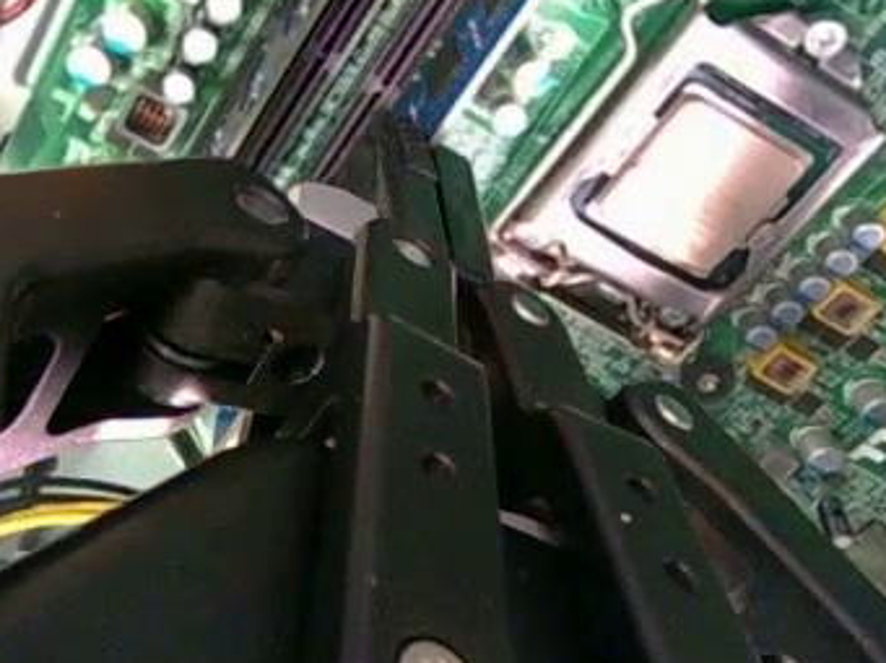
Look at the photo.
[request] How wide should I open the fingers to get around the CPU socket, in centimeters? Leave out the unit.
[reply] 6.5
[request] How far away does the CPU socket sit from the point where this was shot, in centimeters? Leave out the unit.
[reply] 19.6
